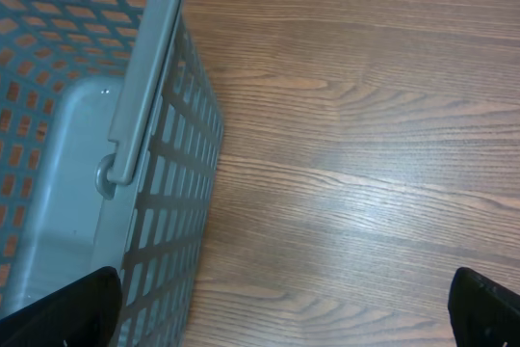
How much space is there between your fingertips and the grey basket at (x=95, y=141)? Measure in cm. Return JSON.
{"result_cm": 43.8}
